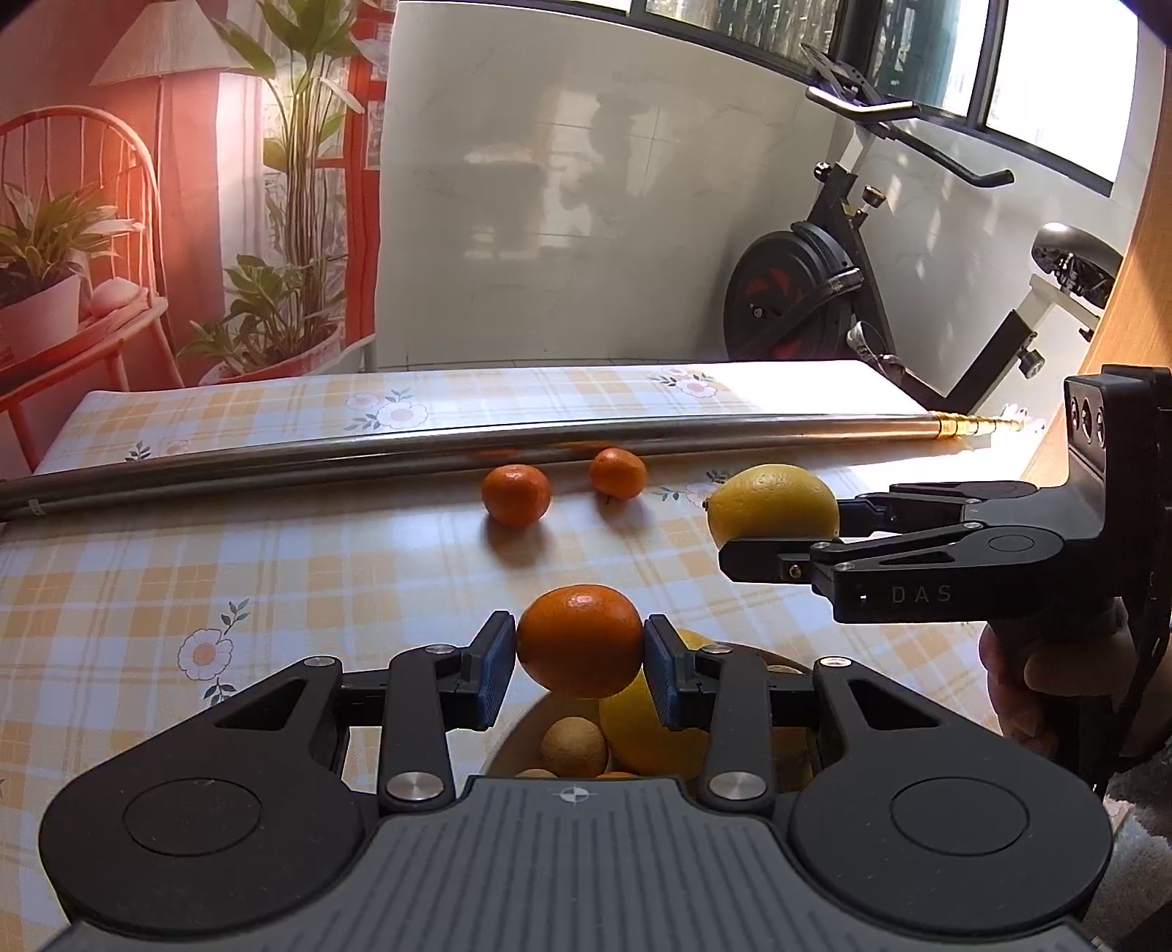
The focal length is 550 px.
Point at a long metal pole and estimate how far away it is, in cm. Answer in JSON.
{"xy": [563, 441], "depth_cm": 35.4}
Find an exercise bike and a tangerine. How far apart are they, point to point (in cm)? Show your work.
Exercise bike: pixel (803, 288), depth ≈ 117.3 cm
Tangerine: pixel (579, 639), depth ≈ 14.1 cm
Gap in the image plane ≈ 76.3 cm
Depth gap = 117.3 − 14.1 = 103.2 cm
Straight-line distance = √(gap in the image plane² + depth gap²) = √(76.3² + 103.2²) = 128.3 cm
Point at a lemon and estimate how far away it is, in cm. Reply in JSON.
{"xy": [775, 500], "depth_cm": 22.1}
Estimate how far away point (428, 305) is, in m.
1.325
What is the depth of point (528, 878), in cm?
4.4
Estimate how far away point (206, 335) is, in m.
0.732
